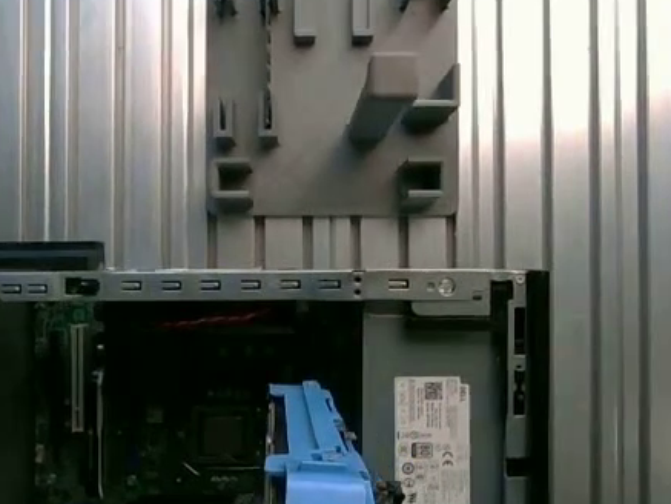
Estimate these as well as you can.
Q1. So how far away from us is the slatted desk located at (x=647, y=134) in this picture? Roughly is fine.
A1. about 531mm

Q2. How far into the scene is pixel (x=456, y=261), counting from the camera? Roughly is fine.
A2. about 513mm

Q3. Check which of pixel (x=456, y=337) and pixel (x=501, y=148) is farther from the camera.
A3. pixel (x=501, y=148)

